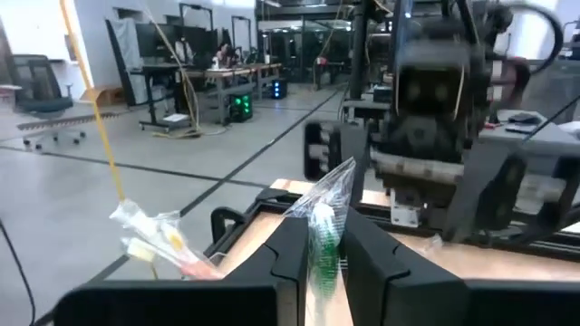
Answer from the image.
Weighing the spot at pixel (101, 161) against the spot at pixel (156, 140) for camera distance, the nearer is the spot at pixel (101, 161).
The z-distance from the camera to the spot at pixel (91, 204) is 238 centimetres.
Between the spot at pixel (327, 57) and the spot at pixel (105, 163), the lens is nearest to the spot at pixel (105, 163).
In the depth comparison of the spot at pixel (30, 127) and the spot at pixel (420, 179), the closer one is the spot at pixel (420, 179).
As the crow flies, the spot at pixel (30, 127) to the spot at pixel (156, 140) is 187 centimetres.
